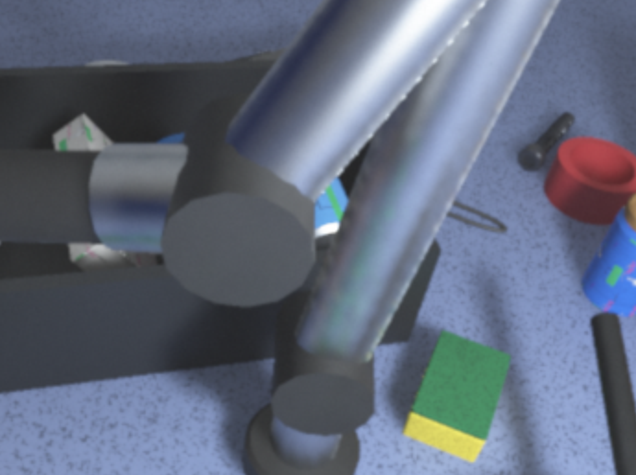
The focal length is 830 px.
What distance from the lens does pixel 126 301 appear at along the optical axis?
639 millimetres

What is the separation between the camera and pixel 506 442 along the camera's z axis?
2.347ft

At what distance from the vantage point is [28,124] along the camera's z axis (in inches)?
33.01

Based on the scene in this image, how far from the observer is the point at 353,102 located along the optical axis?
14.29 inches

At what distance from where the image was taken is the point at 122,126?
87.3 cm

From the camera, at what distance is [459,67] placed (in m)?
0.394
